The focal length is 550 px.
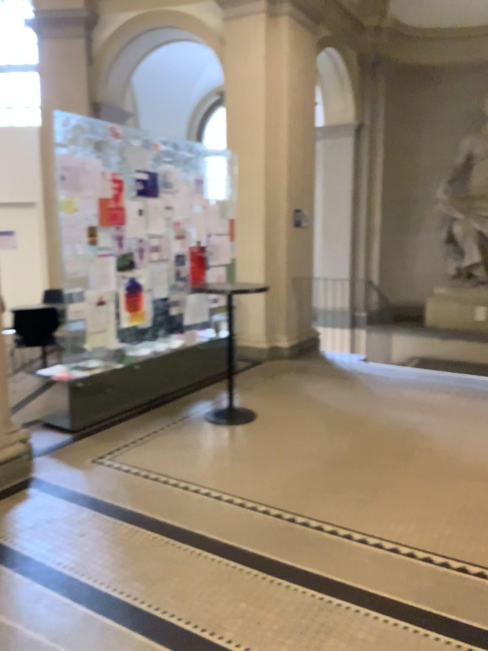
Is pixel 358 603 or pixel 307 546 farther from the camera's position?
pixel 307 546

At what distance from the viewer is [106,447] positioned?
156 inches

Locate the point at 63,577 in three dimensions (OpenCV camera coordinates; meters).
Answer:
(-0.82, 1.14, 2.46)

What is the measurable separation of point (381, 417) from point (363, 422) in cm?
20

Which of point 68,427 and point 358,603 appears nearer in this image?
point 358,603

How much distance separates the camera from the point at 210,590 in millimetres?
2379

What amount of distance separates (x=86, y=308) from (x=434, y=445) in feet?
9.16

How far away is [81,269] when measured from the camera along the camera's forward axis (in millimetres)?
4191

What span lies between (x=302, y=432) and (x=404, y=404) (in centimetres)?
113

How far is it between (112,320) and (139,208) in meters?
0.99

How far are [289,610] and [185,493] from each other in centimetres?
115

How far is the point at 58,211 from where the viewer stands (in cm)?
401

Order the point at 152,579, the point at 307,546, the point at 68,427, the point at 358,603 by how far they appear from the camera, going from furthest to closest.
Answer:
the point at 68,427 > the point at 307,546 > the point at 152,579 > the point at 358,603

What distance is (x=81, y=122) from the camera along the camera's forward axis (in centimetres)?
409

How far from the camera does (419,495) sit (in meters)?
3.21

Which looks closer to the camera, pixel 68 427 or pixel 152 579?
pixel 152 579

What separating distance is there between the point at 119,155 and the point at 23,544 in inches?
117

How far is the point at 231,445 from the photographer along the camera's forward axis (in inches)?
158

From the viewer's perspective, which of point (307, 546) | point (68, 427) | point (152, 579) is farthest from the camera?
point (68, 427)

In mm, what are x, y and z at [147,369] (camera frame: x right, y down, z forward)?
(-878, 406, 4930)

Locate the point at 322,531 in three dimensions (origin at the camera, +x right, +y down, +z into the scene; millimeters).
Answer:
(403, 1078, 2842)

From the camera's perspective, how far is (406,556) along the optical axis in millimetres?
2613

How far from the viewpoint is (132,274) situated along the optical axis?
4703mm
